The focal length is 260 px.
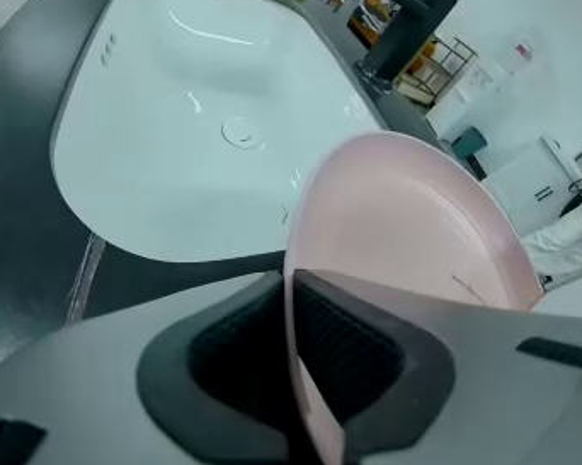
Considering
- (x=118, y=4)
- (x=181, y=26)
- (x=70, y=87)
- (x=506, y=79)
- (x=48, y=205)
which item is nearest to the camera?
(x=48, y=205)

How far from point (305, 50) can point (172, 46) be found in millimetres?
212

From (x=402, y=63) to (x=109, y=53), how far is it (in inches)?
13.84

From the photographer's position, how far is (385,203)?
0.603ft

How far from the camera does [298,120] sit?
1.155 feet

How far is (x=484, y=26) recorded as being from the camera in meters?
1.694

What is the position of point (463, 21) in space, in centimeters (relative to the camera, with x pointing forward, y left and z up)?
(183.3, -196.5, 210.2)

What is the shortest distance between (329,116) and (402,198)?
18.1cm

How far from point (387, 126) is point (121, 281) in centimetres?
28.2

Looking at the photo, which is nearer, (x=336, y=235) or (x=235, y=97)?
(x=336, y=235)

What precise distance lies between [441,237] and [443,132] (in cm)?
252.7

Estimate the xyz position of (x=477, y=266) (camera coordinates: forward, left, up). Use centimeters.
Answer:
(20.3, -15.9, -3.8)

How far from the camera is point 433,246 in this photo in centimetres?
20.1

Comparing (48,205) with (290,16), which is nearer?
(48,205)

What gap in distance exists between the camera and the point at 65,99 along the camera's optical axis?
0.372 feet

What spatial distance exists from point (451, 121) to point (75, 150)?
270.7cm

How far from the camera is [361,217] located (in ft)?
0.566

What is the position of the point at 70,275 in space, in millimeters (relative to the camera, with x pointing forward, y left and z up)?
(93, 93, -25)

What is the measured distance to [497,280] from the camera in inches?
7.67

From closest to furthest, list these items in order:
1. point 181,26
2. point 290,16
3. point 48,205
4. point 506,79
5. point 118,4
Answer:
point 48,205 → point 118,4 → point 181,26 → point 290,16 → point 506,79

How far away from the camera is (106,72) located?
0.561 feet

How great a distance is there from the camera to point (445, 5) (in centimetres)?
19.2

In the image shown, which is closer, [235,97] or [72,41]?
[72,41]
